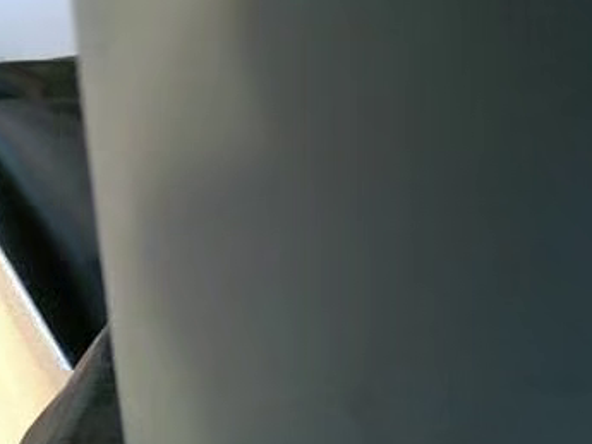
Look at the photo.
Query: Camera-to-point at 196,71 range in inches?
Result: 2.1 inches
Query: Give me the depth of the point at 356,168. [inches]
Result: 2.0 inches
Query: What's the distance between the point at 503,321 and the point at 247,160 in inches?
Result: 0.9 inches
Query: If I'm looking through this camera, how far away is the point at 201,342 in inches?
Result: 2.3 inches
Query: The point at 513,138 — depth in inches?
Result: 2.0 inches
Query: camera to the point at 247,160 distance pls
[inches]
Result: 2.1 inches
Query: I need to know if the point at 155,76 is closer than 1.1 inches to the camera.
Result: No
